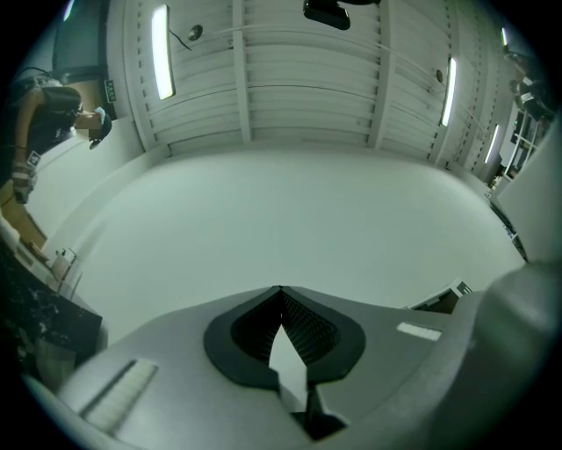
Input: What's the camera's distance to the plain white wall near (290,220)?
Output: Around 0.517 m.
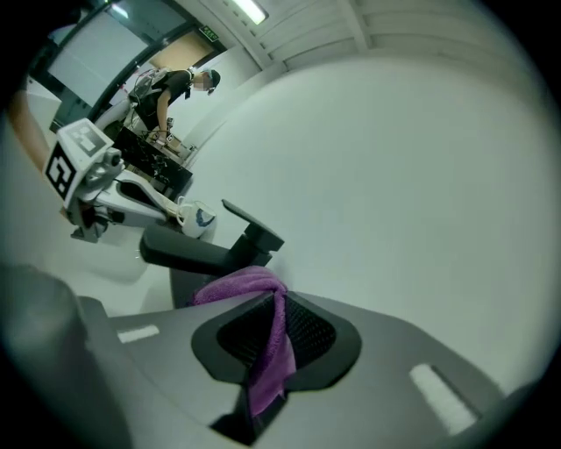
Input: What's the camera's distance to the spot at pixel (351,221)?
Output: Around 0.179 m.
